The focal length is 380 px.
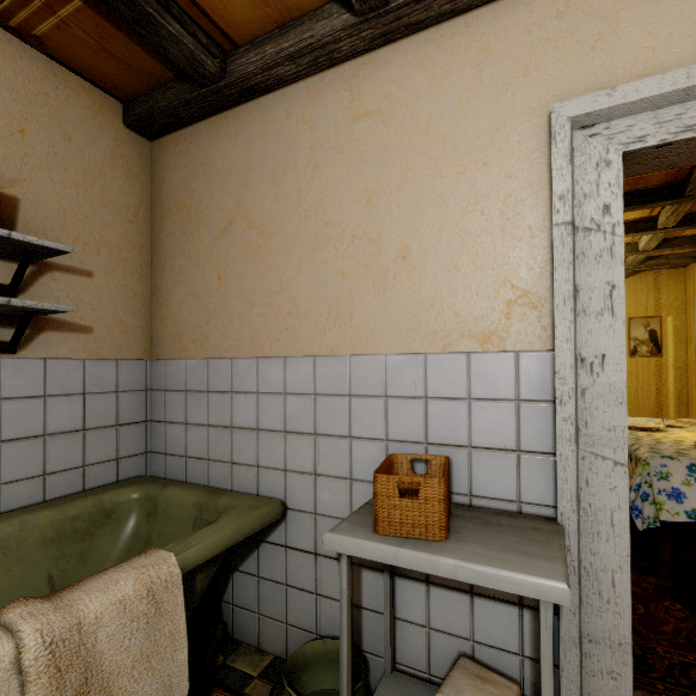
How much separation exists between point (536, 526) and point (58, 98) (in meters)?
2.84

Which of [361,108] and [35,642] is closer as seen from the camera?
[35,642]

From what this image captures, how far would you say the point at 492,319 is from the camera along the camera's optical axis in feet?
4.75

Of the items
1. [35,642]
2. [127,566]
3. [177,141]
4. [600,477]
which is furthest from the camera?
[177,141]

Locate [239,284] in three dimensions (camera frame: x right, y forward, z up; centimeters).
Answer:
(-57, 204, 33)

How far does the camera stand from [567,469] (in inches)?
49.5

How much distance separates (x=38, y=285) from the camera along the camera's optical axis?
1.85 metres

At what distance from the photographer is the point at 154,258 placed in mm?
2357

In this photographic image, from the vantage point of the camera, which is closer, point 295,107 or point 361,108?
point 361,108

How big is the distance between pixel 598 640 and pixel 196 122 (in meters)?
2.99

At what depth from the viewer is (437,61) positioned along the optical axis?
1.59 meters

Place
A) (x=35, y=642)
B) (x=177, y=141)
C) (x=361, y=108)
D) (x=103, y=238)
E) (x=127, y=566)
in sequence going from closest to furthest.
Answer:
(x=35, y=642)
(x=127, y=566)
(x=361, y=108)
(x=103, y=238)
(x=177, y=141)

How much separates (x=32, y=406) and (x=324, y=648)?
1.73 metres

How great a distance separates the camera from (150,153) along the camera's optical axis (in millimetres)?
2404

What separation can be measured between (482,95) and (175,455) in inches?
91.1

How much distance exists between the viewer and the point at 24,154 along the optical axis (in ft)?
6.01

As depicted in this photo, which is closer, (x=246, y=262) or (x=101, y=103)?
(x=246, y=262)

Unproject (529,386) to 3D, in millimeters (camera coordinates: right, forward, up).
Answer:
(661, 1376, -144)

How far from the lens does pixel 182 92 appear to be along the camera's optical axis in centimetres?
204

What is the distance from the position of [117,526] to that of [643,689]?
2.56 m

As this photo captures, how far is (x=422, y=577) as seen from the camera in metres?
1.52

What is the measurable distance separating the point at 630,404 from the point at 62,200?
291 inches

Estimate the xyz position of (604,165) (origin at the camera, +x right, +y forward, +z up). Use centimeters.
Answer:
(87, 130, 61)
